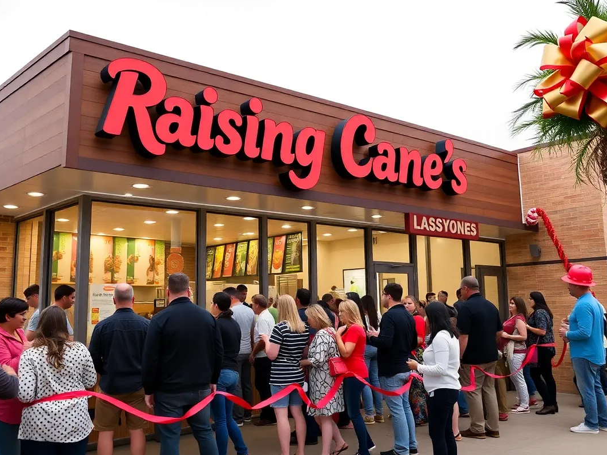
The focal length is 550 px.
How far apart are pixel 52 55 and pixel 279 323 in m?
4.10

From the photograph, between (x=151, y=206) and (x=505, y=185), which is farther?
(x=505, y=185)

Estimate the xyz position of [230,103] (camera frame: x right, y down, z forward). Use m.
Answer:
(-0.99, -1.71, 7.50)

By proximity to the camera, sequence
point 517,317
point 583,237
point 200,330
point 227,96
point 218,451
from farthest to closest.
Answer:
point 583,237 → point 517,317 → point 227,96 → point 218,451 → point 200,330

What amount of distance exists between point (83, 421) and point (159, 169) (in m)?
3.38

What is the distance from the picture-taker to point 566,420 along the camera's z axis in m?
8.49

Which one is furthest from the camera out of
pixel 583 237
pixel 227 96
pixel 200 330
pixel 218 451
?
pixel 583 237

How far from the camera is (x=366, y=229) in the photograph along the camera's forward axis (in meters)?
11.0

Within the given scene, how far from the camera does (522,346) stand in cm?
919

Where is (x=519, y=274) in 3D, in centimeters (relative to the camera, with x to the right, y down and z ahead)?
(510, 112, 1285)

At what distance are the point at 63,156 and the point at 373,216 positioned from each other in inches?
224

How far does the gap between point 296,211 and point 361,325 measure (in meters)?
3.62

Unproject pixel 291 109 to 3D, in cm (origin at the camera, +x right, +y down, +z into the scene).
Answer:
(-18, -178, 823)

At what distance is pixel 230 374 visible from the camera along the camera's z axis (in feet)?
21.0

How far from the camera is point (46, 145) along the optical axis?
636cm

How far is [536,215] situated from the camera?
1226cm

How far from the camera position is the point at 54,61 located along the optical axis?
6389 mm

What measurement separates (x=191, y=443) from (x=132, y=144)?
13.2ft

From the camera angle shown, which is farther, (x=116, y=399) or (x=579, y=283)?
(x=579, y=283)

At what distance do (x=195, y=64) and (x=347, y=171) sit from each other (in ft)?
9.37

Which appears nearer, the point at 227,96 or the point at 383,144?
the point at 227,96

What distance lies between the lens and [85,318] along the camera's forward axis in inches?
290

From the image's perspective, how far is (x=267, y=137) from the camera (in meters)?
7.73
